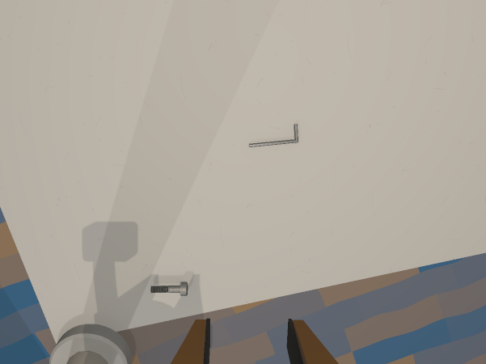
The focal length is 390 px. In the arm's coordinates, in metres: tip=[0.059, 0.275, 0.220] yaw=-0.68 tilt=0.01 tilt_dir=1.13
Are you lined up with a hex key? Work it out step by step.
Hex key: at (279, 141)
Going straight down, the gripper lands at: (233, 164)
Error right in the picture ≈ 0.045 m
Error up in the picture ≈ 0.025 m
Picture right, in the arm's axes = (cos(yaw), sin(yaw)) = (cos(-0.68), sin(-0.68)) = (0.778, -0.629)
Picture up, in the arm's axes = (-sin(yaw), cos(yaw)) = (0.629, 0.778)
Move = error right × picture right + error up × picture up = 0.045 × (0.778, -0.629) + 0.025 × (0.629, 0.778) = (0.051, -0.009) m
Target = tip + move = (0.059, 0.275) + (0.051, -0.009) = (0.110, 0.266) m
Distance to move = √(0.051² + (-0.009)²) = 0.052 m
Lined up (within 0.02 m)? 0.052 ≥ 0.02, so no
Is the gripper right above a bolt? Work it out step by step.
Bolt: at (171, 289)
Going straight down, the gripper lands at: (233, 164)
Error right in the picture ≈ -0.066 m
Error up in the picture ≈ -0.139 m
Picture right, in the arm's axes = (cos(yaw), sin(yaw)) = (cos(-0.68), sin(-0.68)) = (0.778, -0.629)
Picture up, in the arm's axes = (-sin(yaw), cos(yaw)) = (0.629, 0.778)
Move = error right × picture right + error up × picture up = -0.066 × (0.778, -0.629) + (-0.139) × (0.629, 0.778) = (-0.139, -0.067) m
Target = tip + move = (0.059, 0.275) + (-0.139, -0.067) = (-0.080, 0.208) m
Distance to move = √((-0.139)² + (-0.067)²) = 0.154 m
Lined up (within 0.02 m)? 0.154 ≥ 0.02, so no
